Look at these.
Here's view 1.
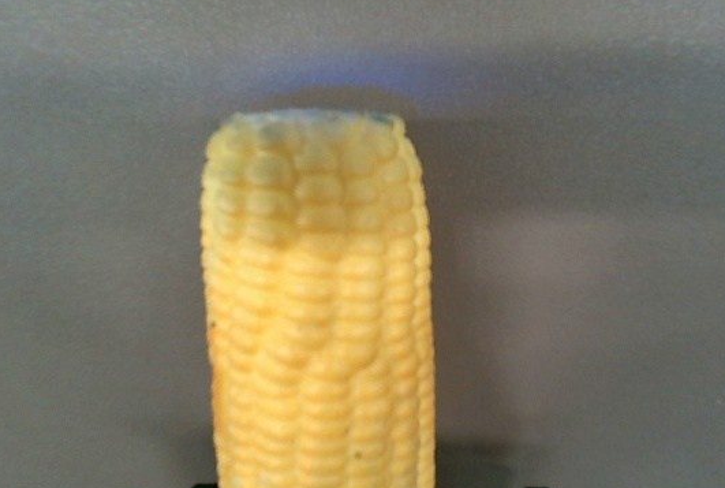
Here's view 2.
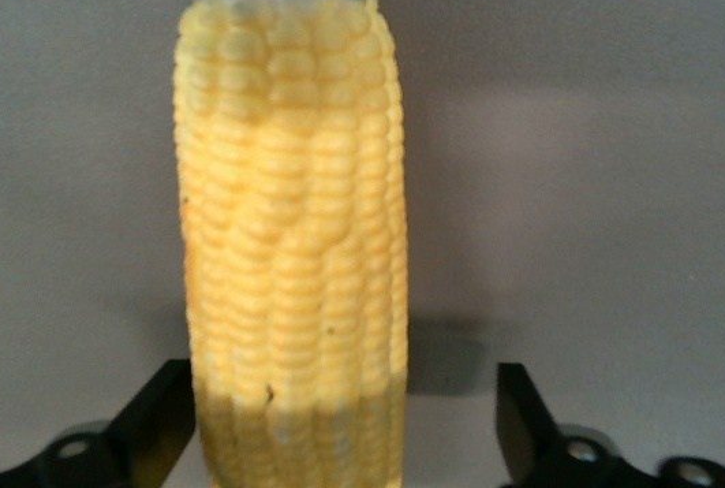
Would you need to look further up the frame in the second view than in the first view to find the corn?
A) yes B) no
A
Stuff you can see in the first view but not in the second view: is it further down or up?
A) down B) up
B
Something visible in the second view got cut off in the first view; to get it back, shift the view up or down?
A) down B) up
A
